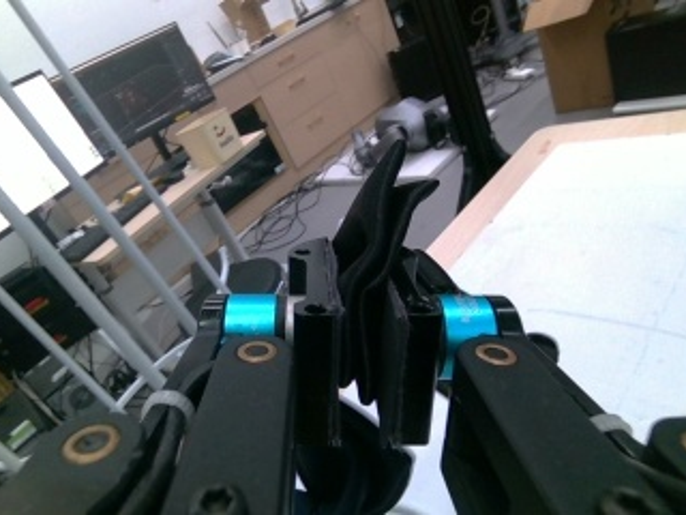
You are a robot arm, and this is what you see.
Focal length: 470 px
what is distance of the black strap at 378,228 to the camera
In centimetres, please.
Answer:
~9.8 cm
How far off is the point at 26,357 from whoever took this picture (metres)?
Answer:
~2.293 m
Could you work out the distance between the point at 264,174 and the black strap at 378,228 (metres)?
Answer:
~2.962 m
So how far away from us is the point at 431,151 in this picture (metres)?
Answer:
~2.513 m
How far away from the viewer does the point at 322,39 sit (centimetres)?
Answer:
~307.9 cm
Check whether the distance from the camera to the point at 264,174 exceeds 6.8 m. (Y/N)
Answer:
N
